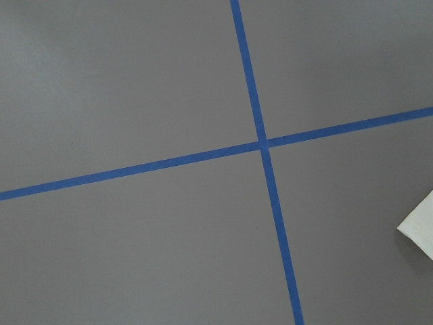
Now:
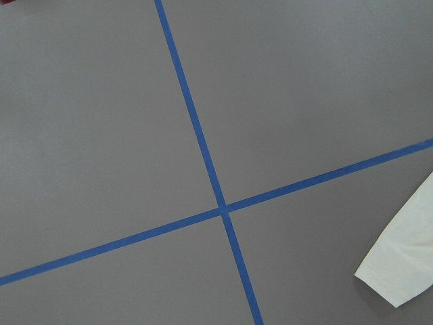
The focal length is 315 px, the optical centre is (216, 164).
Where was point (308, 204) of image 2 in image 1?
[358, 148]
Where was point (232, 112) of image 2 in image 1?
[286, 36]
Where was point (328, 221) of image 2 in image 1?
[377, 168]
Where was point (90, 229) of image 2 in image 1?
[119, 148]
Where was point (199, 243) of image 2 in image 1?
[233, 176]
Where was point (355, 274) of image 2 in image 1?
[398, 228]
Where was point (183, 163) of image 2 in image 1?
[225, 88]
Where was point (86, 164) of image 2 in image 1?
[119, 79]
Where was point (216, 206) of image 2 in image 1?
[256, 140]
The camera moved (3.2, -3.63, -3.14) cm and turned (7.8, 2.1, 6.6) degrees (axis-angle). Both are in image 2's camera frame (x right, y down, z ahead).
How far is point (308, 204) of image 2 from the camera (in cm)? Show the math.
In image 1: (358, 148)
Lens distortion: small
Corrected for the turn = (358, 148) rotated by (-7.8, -2.1, -6.6) degrees = (344, 175)
Parallax in x = 344 - 308 = 36 px
Pixels from centre = 344 - 216 = 128 px
Depth = (focal length * move right - pixels from centre * move ahead) / parallax = (315 * 3.2 - 128 * (-3.14)) / 36 = (1008 - (-401.92)) / 36 = 1409.92 / 36 = 39.2 cm
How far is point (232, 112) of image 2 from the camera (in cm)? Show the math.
In image 1: (286, 36)
Lens distortion: small
Corrected for the turn = (286, 36) rotated by (-7.8, -2.1, -6.6) degrees = (259, 78)
Parallax in y = 78 - 112 = -34 px
Pixels from centre = 78 - 164 = -86 px
Depth = (focal length * move down - pixels from centre * move ahead) / parallax = (315 * (-3.63) - (-86) * (-3.14)) / (-34) = (-1143.45 - 270.04) / (-34) = -1413.49 / (-34) = 41.6 cm
